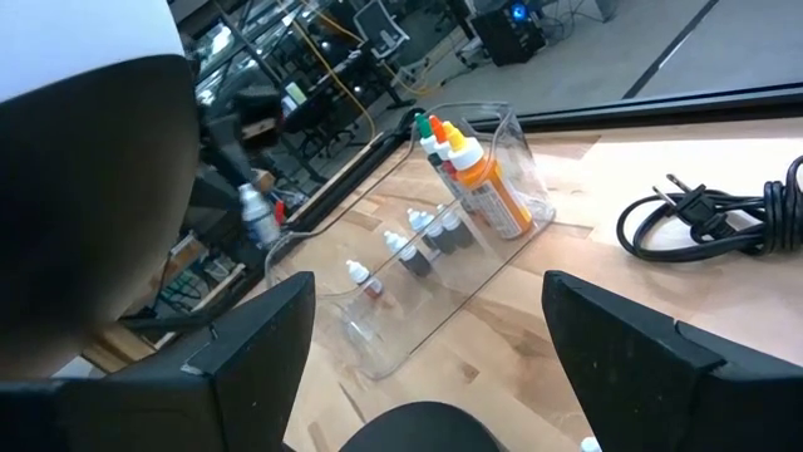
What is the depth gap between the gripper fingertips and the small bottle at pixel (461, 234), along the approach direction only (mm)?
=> 256
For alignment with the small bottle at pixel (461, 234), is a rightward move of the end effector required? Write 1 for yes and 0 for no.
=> 1
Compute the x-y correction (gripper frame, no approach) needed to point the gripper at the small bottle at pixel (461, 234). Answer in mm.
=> right by 45; down by 87
